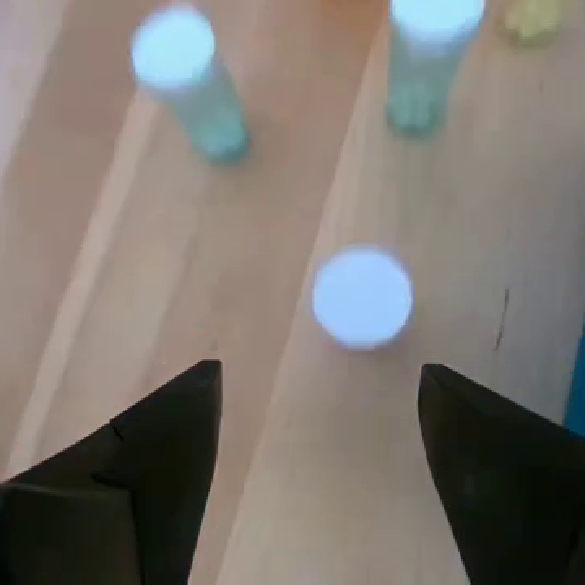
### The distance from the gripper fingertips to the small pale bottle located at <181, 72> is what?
Approx. 0.10m.

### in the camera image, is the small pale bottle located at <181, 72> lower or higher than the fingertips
Higher.

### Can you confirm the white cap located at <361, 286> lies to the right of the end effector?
Yes.

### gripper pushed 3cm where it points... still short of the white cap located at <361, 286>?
Yes.

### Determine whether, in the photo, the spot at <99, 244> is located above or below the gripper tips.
Above.

